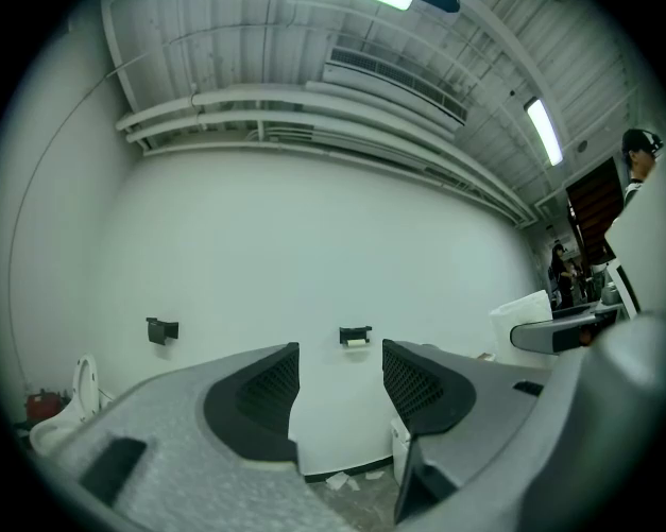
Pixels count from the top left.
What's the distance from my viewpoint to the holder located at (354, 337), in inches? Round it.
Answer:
36 in
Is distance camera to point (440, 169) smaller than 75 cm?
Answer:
no
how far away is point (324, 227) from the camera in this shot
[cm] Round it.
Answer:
113 cm
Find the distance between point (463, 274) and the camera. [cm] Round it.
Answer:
137 cm
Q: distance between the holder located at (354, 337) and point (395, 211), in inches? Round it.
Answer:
43 in
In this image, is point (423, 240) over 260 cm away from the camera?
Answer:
no
